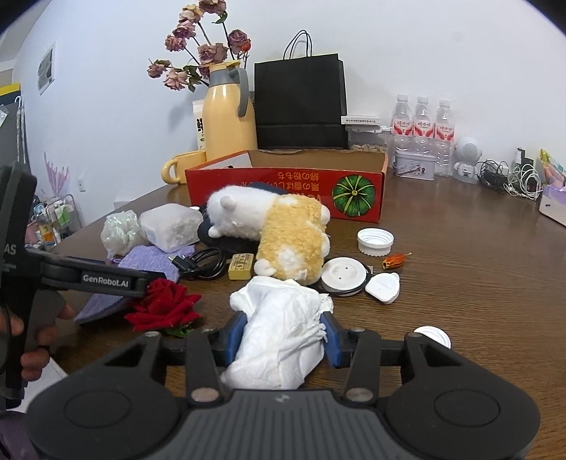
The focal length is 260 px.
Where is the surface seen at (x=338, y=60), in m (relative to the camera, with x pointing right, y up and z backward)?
(0.137, 0.492, -0.522)

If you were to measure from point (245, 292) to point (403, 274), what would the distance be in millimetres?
163

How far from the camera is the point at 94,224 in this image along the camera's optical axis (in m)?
0.455

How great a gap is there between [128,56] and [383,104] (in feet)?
3.706

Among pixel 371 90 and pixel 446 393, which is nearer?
pixel 446 393

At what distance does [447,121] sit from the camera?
1.834 ft

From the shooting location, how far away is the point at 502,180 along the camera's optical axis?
0.522m

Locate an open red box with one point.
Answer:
(247, 175)

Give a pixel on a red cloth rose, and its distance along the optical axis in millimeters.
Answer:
(166, 304), 181 millimeters

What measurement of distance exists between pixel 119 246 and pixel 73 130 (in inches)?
62.91

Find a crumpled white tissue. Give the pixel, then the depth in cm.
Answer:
(279, 329), 11.7 cm

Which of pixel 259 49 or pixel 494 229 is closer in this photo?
pixel 494 229

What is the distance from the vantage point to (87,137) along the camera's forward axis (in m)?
1.109

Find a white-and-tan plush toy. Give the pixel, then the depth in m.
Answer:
[276, 230], 0.215 m

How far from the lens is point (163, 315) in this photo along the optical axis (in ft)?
0.576

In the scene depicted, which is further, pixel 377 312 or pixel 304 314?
pixel 377 312

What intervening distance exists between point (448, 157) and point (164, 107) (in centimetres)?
105.3

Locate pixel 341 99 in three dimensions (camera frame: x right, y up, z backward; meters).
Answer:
(0.148, 0.399, -0.580)

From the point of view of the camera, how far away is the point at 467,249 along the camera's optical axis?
27.0 centimetres

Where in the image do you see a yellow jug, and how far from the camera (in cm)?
(226, 117), 56.8 cm

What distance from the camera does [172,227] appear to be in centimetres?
29.0

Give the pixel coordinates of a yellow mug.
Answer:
(182,170)

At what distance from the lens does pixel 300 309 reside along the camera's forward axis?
130mm
